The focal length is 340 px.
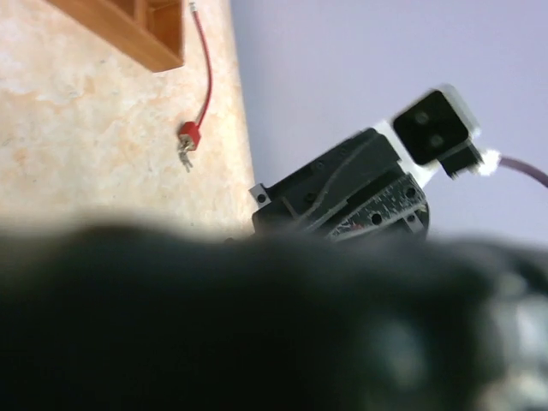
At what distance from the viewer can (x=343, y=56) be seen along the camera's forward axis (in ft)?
2.318

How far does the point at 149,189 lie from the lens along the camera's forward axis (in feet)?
1.405

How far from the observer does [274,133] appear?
77.9cm

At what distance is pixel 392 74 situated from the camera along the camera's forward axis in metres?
0.686

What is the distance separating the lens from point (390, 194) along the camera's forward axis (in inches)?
8.03

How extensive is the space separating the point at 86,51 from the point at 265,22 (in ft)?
1.623

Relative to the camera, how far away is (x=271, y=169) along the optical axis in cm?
79.8

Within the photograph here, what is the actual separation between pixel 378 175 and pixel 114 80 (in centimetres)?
33.1

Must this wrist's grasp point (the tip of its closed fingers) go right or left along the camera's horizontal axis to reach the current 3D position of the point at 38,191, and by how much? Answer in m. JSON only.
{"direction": "left", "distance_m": 0.210}

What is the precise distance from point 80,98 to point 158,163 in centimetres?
12.9

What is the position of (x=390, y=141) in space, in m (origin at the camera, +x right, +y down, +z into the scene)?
(0.079, -0.045, 0.235)

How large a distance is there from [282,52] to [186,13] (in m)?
0.259

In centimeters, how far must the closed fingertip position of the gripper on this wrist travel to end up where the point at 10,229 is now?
24.6

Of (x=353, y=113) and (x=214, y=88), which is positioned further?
(x=353, y=113)

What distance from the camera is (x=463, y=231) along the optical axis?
705 millimetres

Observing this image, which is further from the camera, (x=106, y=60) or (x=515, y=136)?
(x=515, y=136)

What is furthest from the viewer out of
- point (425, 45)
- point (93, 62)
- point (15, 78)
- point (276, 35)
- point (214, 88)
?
point (276, 35)

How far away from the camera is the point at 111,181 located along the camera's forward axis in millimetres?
369

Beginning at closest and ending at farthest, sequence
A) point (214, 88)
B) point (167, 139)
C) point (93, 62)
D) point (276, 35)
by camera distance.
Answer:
point (93, 62), point (167, 139), point (214, 88), point (276, 35)

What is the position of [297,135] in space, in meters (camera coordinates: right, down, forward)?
(0.044, -0.161, 0.766)

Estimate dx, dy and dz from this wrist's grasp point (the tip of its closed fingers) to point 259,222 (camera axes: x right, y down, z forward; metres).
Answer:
(-0.013, -0.009, 0.061)

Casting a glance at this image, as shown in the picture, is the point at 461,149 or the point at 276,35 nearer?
the point at 461,149

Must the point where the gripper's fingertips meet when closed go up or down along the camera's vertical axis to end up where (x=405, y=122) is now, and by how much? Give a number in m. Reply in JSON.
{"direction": "up", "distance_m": 0.077}

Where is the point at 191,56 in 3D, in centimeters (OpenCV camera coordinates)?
(-14.2, -24.5, 54.4)

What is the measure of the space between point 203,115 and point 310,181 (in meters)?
0.404

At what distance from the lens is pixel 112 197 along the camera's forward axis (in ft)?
1.207

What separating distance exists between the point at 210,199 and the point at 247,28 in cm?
43.2
